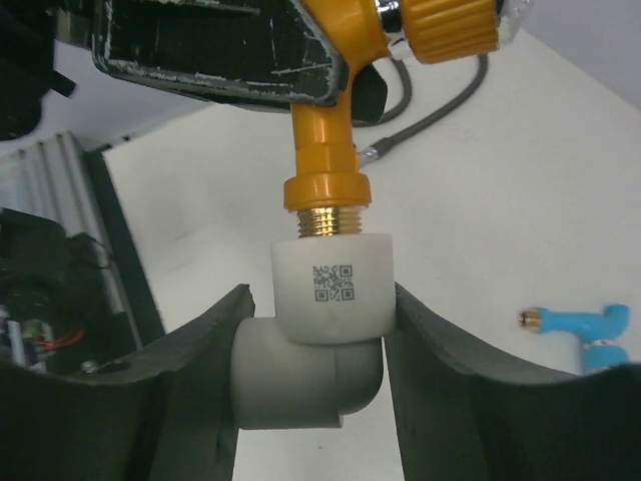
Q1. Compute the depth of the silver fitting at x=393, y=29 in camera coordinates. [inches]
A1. roughly 4.1 in

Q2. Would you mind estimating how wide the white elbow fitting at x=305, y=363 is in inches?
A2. roughly 1.8 in

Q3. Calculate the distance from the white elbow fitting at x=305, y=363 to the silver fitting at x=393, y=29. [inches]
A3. roughly 3.6 in

